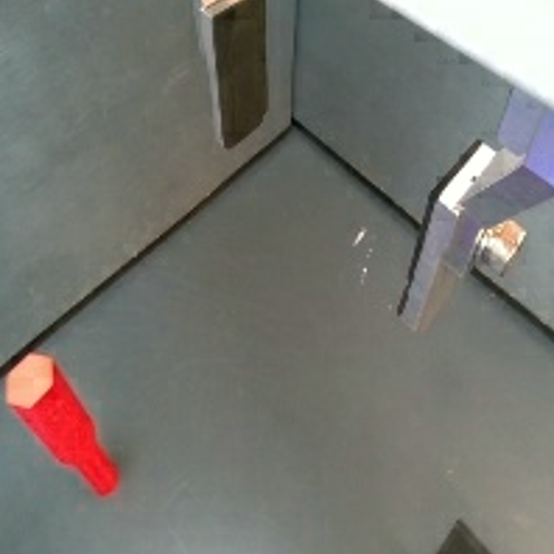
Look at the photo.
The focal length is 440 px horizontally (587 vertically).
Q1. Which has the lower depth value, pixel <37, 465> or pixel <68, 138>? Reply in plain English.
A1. For pixel <37, 465> versus pixel <68, 138>, closer to the camera is pixel <37, 465>.

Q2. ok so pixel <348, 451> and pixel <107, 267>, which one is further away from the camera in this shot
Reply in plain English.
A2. As for pixel <348, 451> and pixel <107, 267>, the farther away is pixel <107, 267>.

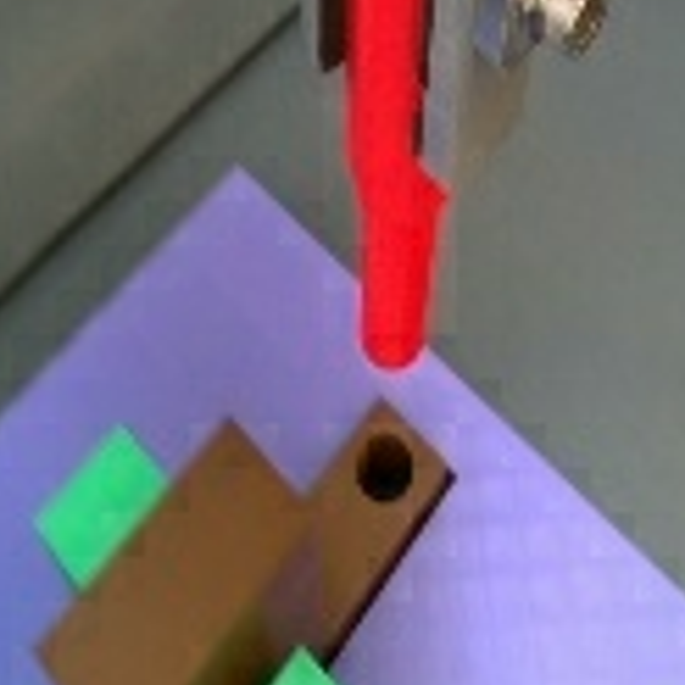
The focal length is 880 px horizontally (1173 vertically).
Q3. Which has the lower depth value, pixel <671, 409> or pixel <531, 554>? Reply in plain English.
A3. For pixel <671, 409> versus pixel <531, 554>, closer to the camera is pixel <531, 554>.

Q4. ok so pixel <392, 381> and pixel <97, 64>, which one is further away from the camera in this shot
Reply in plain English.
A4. As for pixel <392, 381> and pixel <97, 64>, the farther away is pixel <97, 64>.

